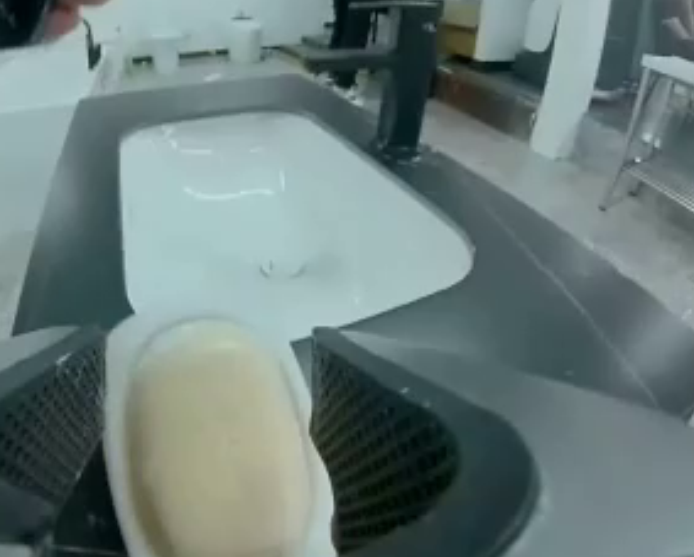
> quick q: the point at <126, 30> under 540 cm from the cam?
Yes.
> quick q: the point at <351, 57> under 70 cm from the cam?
Yes.
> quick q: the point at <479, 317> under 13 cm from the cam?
No.
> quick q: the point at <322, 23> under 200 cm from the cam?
No.
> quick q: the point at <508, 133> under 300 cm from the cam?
Yes.
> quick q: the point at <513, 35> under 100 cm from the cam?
No.
